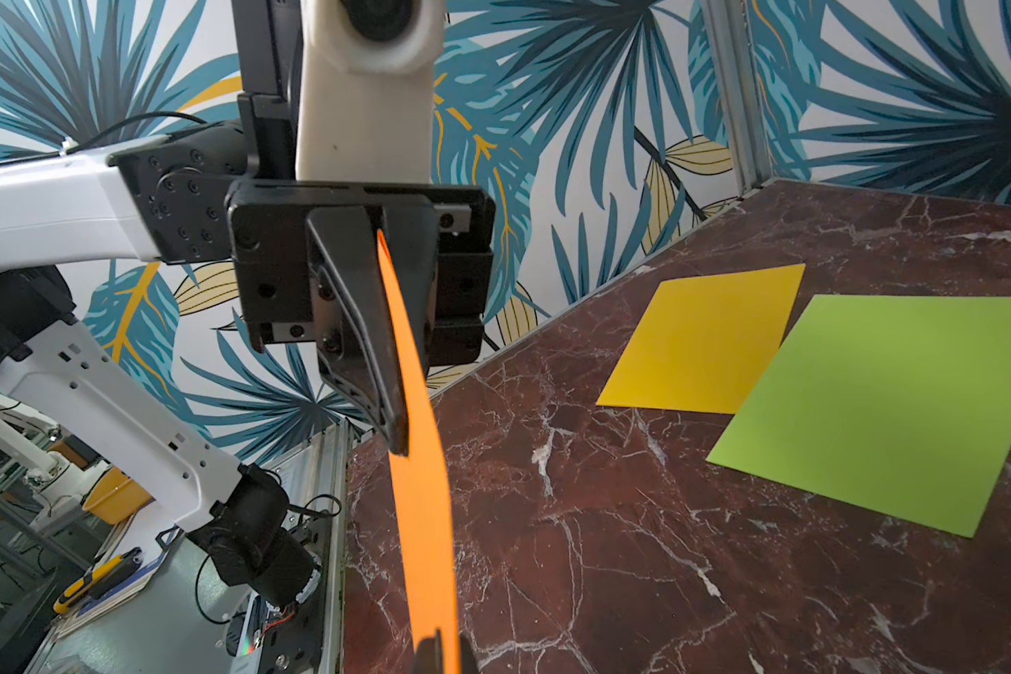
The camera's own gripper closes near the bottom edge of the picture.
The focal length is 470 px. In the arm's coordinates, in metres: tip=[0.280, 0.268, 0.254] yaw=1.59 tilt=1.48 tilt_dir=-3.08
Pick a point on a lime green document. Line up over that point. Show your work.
Lime green document: at (892, 404)
Where the gripper would land: below the picture
Gap right in the picture ≈ 0.251 m
Gap up in the picture ≈ 0.231 m
Picture right, in the arm's axes = (cos(yaw), sin(yaw)) = (cos(1.59), sin(1.59)) = (-0.019, 1.000)
Picture up, in the arm's axes = (-sin(yaw), cos(yaw)) = (-1.000, -0.019)
Move = gap right × picture right + gap up × picture up = 0.251 × (-0.019, 1.000) + 0.231 × (-1.000, -0.019) = (-0.236, 0.247) m
Target = tip + move = (0.280, 0.268) + (-0.236, 0.247) = (0.044, 0.515) m
Length of the move = √((-0.236)² + 0.247²) = 0.342 m
Lined up already (within 0.02 m)? 0.342 ≥ 0.02, so no
